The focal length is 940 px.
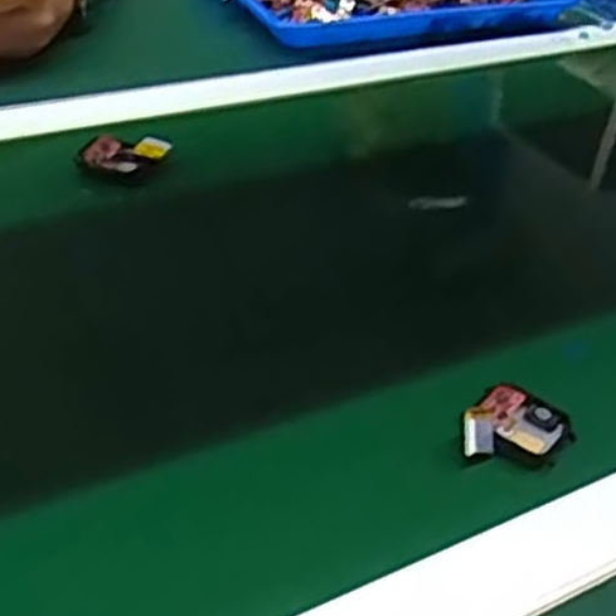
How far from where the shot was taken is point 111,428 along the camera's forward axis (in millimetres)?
1537

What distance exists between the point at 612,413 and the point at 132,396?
1158mm

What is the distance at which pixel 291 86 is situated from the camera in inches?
28.85

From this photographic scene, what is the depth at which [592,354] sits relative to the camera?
0.50m

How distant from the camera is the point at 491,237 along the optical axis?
210.9 cm

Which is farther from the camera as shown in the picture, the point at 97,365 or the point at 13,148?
the point at 97,365

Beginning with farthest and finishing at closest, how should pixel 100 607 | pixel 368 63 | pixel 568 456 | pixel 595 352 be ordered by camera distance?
pixel 368 63 → pixel 595 352 → pixel 568 456 → pixel 100 607

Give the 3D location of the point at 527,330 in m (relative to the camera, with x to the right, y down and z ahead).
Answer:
(0.494, 0.051, 2.128)

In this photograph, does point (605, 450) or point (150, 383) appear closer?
point (605, 450)

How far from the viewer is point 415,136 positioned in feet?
4.78

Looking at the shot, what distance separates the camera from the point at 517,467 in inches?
17.37

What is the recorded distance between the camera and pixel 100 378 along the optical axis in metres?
1.50

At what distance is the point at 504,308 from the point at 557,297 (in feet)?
0.46

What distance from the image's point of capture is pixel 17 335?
1.37 m

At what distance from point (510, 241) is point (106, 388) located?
102.9 centimetres

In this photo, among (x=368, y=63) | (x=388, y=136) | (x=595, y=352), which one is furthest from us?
(x=388, y=136)

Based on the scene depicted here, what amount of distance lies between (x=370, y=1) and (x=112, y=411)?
897 millimetres

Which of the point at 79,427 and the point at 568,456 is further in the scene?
the point at 79,427

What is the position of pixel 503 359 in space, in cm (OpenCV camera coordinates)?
(9.8, 2.6, 47.3)

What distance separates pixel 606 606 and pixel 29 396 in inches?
45.14

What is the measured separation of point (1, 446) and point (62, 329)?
0.21 meters

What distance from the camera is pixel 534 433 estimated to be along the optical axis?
455mm

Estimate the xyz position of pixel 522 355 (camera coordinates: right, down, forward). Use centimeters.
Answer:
(10.8, 2.4, 47.6)
